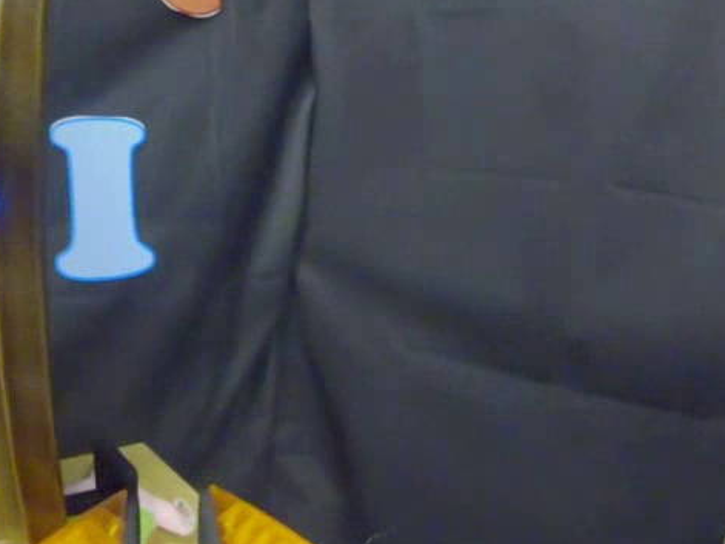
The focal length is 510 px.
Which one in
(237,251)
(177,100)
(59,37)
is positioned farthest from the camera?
(237,251)

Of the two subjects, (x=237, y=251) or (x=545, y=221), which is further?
(x=237, y=251)

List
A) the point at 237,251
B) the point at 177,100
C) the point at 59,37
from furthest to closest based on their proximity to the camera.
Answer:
the point at 237,251
the point at 177,100
the point at 59,37

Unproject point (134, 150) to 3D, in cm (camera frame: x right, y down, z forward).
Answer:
(-39.9, -26.0, 80.3)

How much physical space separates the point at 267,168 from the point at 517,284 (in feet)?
1.903

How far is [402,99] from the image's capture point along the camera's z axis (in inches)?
37.12

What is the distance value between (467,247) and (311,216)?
376 mm

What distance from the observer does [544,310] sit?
2.592ft

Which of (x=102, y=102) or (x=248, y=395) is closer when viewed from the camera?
(x=102, y=102)

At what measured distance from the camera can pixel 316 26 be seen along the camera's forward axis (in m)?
1.062

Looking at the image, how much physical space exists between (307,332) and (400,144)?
1.630ft

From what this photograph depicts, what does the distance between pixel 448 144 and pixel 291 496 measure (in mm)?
990

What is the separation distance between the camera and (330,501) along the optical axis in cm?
107.4

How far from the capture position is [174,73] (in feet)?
2.778

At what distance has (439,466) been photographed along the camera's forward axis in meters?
0.877

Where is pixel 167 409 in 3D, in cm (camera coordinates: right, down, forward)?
(-40.0, 33.6, 94.8)

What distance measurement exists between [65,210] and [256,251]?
0.426 metres

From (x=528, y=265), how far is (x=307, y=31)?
0.774 m

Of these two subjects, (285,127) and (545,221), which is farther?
(285,127)

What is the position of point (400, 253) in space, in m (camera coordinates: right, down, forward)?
(0.076, -0.039, 0.949)

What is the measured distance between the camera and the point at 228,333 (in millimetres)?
1039

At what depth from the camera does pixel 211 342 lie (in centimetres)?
100.9

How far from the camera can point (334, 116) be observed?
3.422 feet
